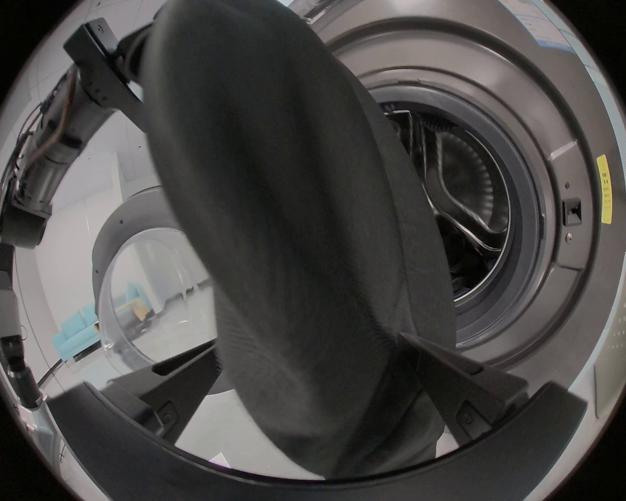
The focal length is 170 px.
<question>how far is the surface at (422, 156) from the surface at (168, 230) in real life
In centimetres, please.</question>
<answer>~52.8 centimetres.</answer>
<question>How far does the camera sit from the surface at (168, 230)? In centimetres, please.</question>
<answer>~23.5 centimetres.</answer>
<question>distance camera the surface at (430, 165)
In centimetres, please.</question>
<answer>~30.8 centimetres.</answer>
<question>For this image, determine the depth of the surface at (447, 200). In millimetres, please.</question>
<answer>~311 millimetres.</answer>
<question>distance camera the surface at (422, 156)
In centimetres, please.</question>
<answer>~31.3 centimetres.</answer>
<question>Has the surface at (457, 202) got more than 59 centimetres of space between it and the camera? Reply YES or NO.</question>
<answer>NO.</answer>
